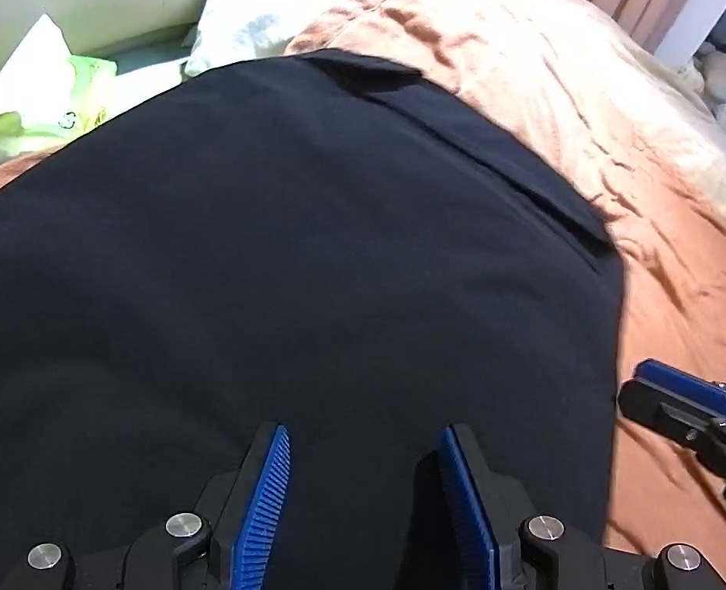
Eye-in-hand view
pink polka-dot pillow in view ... False
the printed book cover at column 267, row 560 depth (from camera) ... No printed book cover in view
